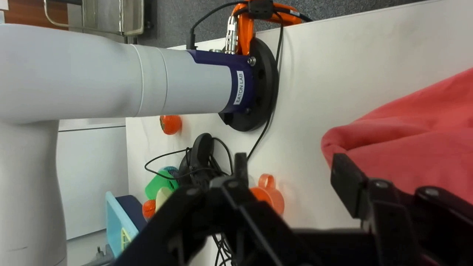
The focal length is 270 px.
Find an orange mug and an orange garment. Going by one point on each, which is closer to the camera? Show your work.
Orange mug: at (266, 194), depth ≈ 40.4 cm
Orange garment: at (406, 143), depth ≈ 21.1 cm
Compare the depths: 21.1 < 40.4
Answer: orange garment
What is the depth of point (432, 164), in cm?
21.0
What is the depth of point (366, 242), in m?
0.090
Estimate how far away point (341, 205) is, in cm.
35.0
